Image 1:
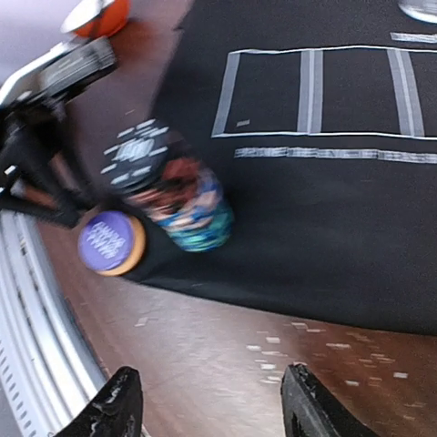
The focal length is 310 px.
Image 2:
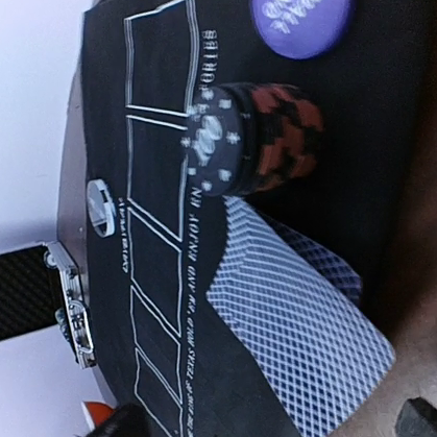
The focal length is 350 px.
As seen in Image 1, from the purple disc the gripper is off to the right.
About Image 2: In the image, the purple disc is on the right.
